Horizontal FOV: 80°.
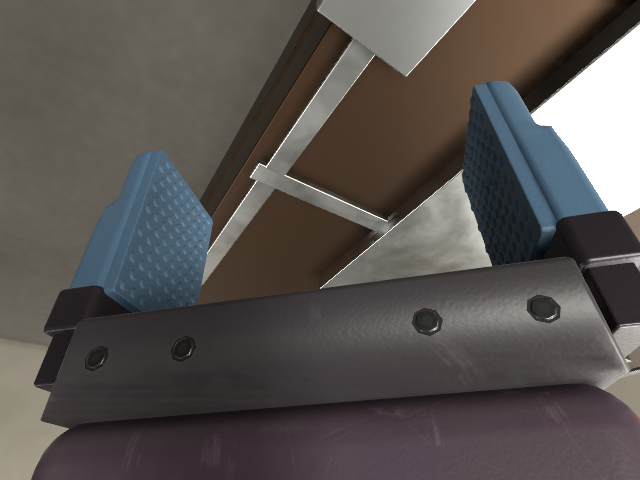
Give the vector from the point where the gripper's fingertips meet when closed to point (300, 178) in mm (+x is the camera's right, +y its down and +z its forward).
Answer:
(-21, -41, 284)

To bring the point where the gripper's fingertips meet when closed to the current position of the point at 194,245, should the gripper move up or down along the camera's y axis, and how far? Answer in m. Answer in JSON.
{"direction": "down", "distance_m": 0.027}

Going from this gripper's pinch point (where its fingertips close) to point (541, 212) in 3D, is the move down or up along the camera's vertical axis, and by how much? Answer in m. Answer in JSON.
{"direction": "down", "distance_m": 0.020}

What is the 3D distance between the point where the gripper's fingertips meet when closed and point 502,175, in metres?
0.06

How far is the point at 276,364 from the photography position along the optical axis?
0.208ft

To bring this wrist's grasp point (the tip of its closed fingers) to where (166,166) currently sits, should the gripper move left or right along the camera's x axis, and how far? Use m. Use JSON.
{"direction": "left", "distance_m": 0.050}

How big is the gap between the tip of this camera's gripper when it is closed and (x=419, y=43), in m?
0.22

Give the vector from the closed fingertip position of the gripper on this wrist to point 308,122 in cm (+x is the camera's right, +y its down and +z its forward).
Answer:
(-1.1, -8.3, 22.2)

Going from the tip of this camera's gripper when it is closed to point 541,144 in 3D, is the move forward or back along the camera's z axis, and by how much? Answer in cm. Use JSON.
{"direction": "back", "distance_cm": 4.2}

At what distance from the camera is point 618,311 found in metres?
0.06

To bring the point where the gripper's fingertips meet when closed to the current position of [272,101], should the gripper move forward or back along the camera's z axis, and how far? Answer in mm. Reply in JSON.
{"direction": "forward", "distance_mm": 249}

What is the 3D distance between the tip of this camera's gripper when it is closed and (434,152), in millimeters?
295

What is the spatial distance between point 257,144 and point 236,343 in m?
0.34

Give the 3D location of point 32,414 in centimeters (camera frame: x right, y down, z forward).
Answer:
(-193.2, 117.3, 255.7)

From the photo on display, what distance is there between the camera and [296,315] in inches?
2.67

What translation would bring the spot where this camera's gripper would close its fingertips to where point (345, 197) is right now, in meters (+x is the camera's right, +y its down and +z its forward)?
(0.029, -0.024, 0.312)

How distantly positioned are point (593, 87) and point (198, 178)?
1.43 m

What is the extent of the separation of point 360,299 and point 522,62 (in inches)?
13.35

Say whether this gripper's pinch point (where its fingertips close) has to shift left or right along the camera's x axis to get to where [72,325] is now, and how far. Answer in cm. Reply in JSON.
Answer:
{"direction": "left", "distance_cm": 5.5}

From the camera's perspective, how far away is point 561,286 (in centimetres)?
6.1
